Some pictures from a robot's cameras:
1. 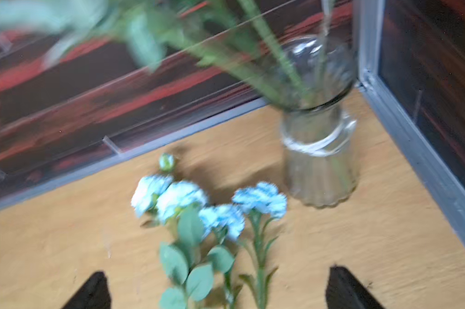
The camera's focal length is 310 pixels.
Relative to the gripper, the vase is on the right.
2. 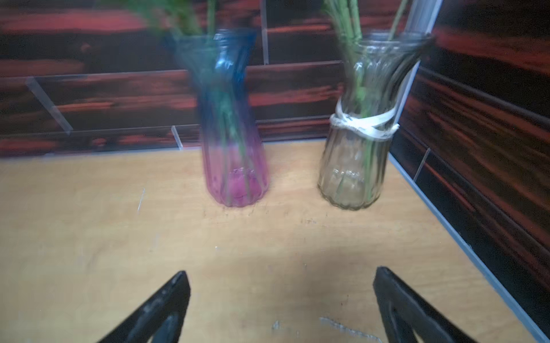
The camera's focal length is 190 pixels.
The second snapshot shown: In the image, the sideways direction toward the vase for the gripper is right.
